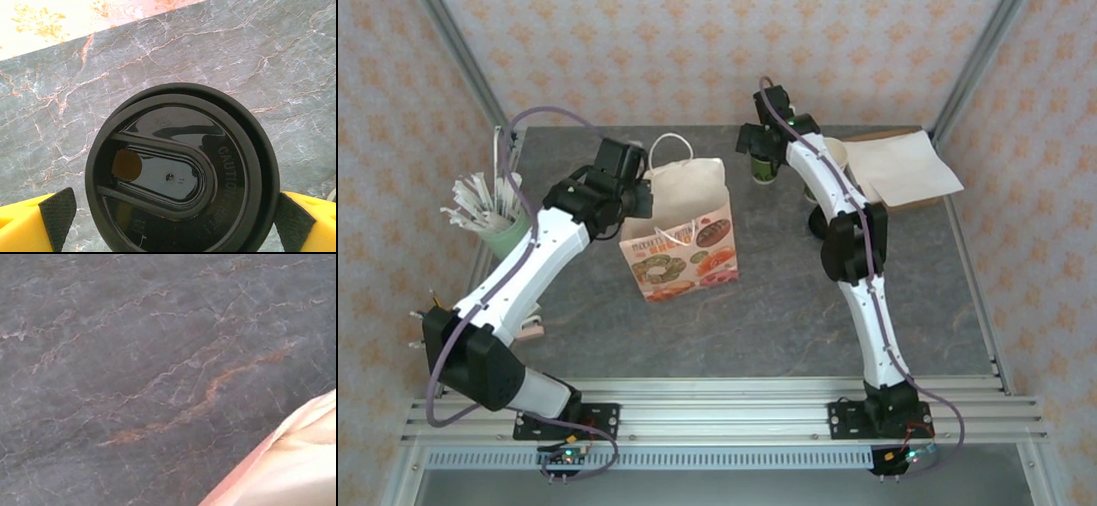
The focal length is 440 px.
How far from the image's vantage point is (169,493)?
318 millimetres

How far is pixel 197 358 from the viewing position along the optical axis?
0.363 meters

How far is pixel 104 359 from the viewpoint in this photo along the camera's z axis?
35.6cm

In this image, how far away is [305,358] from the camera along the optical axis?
371 mm

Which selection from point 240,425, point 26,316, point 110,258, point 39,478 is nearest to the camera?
point 39,478

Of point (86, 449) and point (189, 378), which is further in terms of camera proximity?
point (189, 378)

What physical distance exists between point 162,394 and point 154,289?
96mm

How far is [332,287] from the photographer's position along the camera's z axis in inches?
15.73

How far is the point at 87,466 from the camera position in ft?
1.051

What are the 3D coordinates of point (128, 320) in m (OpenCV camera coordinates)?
(-0.034, -0.049, 0.371)

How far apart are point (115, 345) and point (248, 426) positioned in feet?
0.412

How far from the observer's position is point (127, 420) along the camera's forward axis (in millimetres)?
337

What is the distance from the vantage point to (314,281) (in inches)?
15.78

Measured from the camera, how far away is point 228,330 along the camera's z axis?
0.375 m

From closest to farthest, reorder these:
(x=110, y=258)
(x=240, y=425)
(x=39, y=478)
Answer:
(x=39, y=478)
(x=240, y=425)
(x=110, y=258)

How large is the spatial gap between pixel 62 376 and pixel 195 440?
11.8 cm

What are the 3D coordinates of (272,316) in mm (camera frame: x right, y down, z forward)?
(87, -52, 384)

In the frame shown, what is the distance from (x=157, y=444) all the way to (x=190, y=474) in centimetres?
3.4

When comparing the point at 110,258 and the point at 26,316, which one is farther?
the point at 110,258

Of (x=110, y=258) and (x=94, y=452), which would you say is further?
(x=110, y=258)

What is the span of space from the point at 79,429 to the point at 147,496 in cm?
7.4

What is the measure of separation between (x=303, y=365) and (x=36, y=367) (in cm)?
21.7

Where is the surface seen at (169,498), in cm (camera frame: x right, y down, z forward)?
(0.1, 8.8, 31.6)
